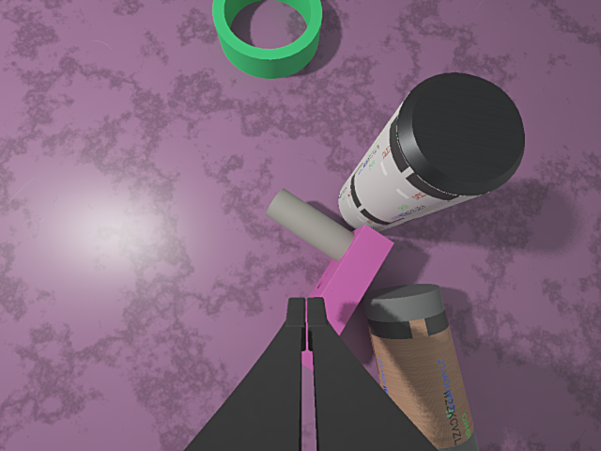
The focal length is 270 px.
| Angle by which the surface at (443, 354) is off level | 20 degrees |
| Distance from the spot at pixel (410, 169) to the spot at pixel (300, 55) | 18.6 cm |
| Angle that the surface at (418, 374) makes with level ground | 21 degrees |
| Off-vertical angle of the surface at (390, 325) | 46 degrees |
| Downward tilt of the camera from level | 81 degrees |
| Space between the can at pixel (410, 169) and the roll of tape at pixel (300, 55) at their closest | 11.5 cm |
